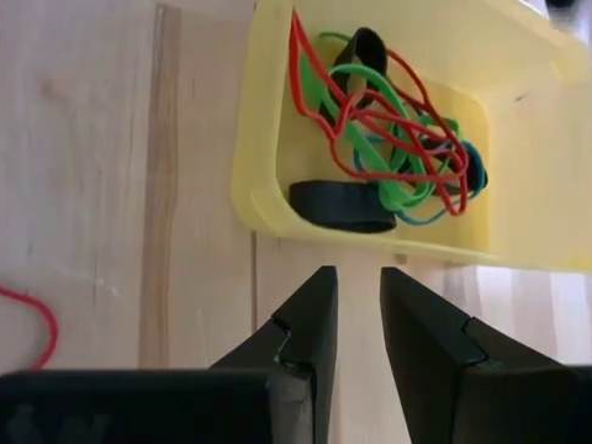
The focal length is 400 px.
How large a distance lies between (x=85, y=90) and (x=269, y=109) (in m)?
0.080

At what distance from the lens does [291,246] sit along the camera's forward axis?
18.6 centimetres

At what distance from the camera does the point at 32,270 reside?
0.143 meters

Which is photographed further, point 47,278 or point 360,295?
point 360,295

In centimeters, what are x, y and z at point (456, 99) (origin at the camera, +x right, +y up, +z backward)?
(10.2, 7.8, -24.6)

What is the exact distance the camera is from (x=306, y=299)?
8.5 cm

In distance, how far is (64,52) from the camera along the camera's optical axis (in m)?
0.156

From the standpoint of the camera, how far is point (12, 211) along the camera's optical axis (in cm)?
14.3

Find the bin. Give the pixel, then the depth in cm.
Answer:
(432, 234), 22.1 cm

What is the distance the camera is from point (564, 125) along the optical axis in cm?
21.3

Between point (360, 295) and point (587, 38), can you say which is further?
point (587, 38)

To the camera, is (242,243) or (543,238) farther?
(543,238)

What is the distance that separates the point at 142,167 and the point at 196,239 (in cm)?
3.5

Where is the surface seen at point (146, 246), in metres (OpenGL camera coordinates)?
(-0.057, -0.009, -0.159)

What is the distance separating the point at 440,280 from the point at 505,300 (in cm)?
5.6

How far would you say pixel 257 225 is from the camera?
0.162 meters

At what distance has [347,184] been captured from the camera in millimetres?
182

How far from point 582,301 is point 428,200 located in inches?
6.58
